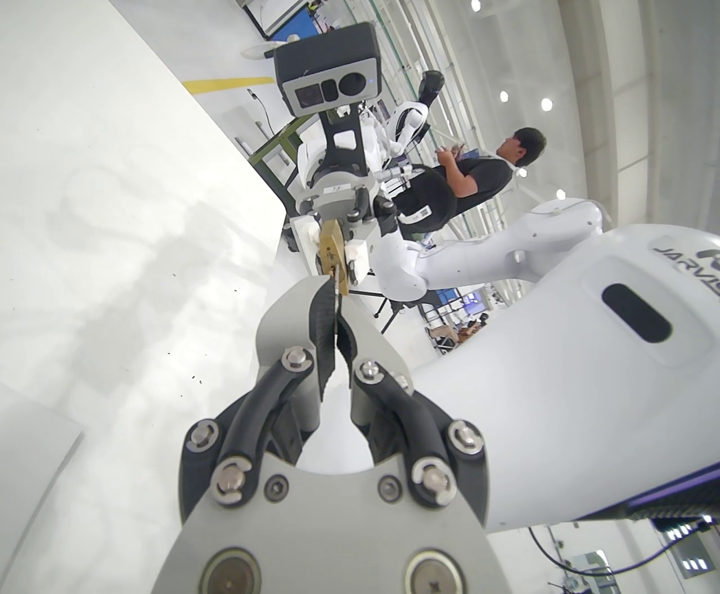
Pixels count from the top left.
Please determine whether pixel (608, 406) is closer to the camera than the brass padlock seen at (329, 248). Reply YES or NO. NO
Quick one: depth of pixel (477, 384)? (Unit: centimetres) 29.8 cm
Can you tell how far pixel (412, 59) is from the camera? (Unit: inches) 181.3 in
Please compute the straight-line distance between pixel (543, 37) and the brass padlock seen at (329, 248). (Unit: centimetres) 559.7 cm
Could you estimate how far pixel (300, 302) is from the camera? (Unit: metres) 0.102 m
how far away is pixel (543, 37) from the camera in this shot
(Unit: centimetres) 334.5 cm
